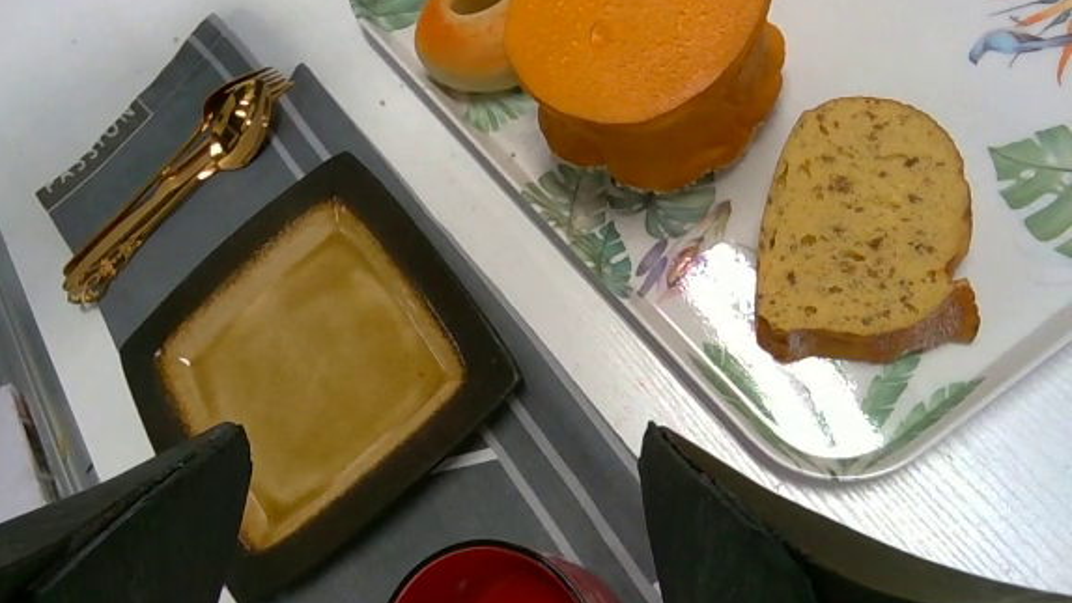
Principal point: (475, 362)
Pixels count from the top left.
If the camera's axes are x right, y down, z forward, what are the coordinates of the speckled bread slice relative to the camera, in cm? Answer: (16.7, -5.7, 30.9)
